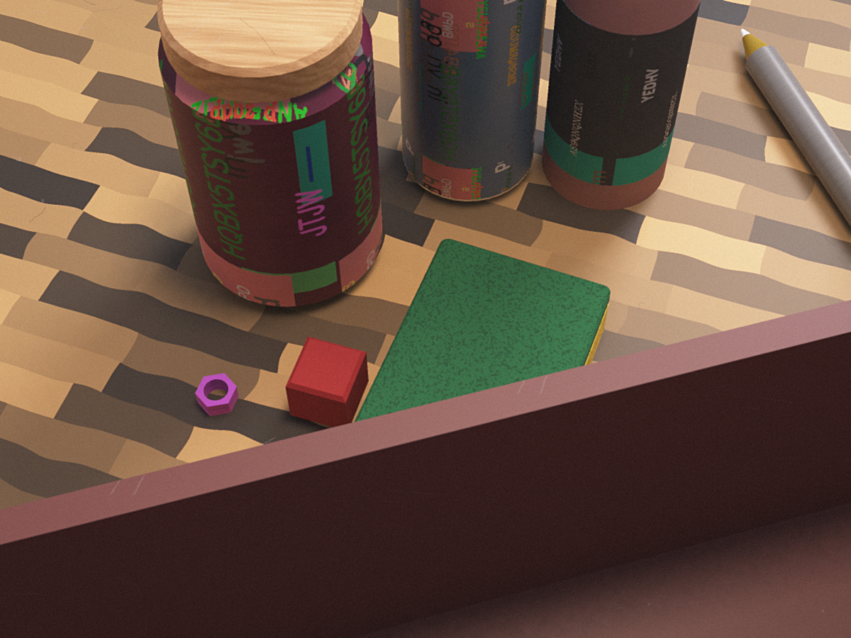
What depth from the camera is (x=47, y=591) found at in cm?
35.7

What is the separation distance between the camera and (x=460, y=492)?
0.377 m

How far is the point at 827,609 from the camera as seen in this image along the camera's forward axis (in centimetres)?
44.3

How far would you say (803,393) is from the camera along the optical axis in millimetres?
386

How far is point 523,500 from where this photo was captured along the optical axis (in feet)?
1.285

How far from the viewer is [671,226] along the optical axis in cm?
53.6

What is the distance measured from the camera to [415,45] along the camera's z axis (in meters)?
0.482

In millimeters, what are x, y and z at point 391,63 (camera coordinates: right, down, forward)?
(-14, -110, 588)

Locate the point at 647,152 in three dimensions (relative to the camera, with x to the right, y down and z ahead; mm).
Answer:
(84, -63, 517)

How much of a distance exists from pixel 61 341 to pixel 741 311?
25.4cm

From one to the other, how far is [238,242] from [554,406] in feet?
0.558

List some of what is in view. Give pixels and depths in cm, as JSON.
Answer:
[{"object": "cube", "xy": [327, 383], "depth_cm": 47.1}]

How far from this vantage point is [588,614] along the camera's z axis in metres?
0.443

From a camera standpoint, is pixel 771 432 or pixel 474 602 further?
pixel 474 602

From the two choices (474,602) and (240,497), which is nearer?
(240,497)

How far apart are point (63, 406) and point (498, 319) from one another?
15.9cm

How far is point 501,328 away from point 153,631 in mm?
160

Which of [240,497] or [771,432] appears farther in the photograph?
[771,432]
